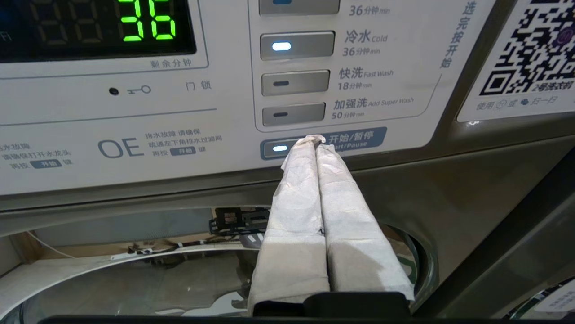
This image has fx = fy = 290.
Input: what depth is the button located at (290, 45) at
Answer in centimetres.
Output: 10 centimetres.
Input: Camera distance of the display located at (52, 29) in centimetres?
Output: 9 centimetres.
